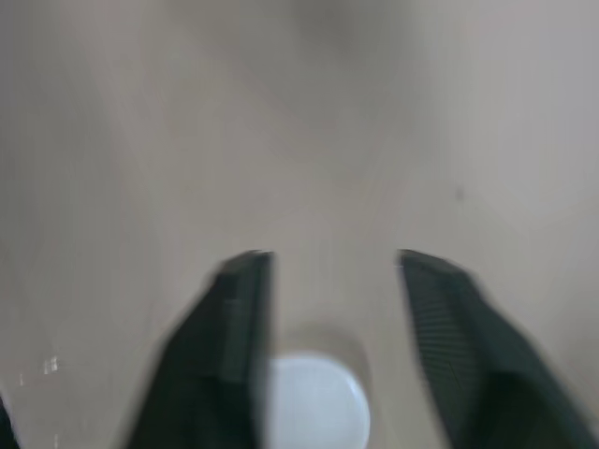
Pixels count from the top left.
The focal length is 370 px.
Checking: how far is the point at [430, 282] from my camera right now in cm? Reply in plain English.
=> It's roughly 8.0 cm from the lens.
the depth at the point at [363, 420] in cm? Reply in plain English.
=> Somewhere near 19.7 cm.
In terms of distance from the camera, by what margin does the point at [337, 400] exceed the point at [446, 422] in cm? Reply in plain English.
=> I'd say 12.3 cm.
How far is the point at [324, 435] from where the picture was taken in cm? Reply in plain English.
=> Roughly 19.4 cm.
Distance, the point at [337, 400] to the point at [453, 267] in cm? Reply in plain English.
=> Roughly 14.2 cm in a straight line.
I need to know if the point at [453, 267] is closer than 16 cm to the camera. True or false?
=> True.
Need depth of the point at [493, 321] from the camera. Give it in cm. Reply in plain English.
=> It's about 6.5 cm away.
